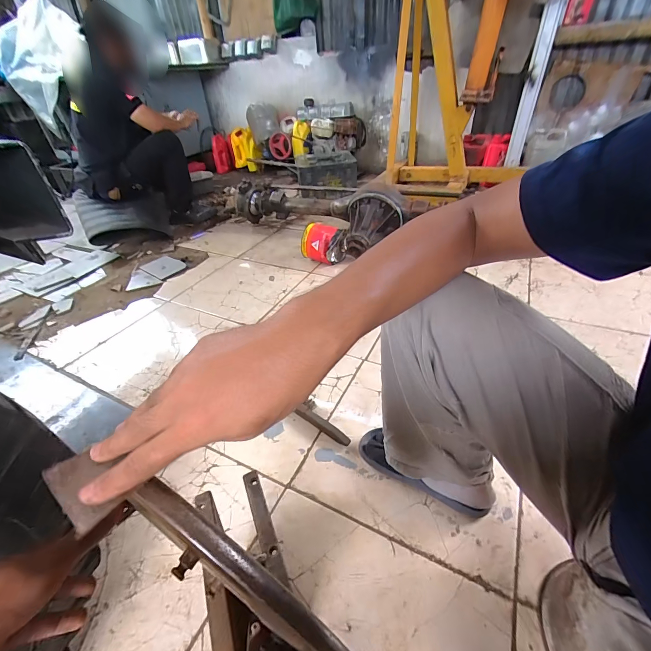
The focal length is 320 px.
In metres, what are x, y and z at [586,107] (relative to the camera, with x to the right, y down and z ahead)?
(1.359, -1.137, 1.692)

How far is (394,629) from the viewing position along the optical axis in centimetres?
46.7

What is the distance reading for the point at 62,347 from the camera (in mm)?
1033

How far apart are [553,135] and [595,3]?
0.539 metres

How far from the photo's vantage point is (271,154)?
251.1 cm

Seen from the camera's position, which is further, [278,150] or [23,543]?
[278,150]

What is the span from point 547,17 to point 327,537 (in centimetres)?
207.5

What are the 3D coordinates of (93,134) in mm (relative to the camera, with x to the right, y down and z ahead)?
(-1029, -847, 1436)

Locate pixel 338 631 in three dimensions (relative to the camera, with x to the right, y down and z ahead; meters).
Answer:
(0.019, 0.442, 0.469)

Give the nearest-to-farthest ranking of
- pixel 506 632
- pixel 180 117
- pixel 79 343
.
pixel 506 632 < pixel 79 343 < pixel 180 117

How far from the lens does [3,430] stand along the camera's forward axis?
0.291 meters

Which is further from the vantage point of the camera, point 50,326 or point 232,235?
point 232,235

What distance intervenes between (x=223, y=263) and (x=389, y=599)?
1.345 m

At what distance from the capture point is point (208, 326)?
110.7 cm

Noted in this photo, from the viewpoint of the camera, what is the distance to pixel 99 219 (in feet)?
4.966

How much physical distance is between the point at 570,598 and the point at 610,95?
2.249 meters

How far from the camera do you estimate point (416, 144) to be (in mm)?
2197

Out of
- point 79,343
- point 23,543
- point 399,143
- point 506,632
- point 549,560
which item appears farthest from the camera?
point 399,143

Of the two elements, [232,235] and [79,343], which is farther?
[232,235]

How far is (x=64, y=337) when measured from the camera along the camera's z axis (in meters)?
1.080

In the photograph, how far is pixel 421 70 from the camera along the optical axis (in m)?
1.847

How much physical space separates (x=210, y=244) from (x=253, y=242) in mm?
215

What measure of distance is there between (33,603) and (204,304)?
43.66 inches
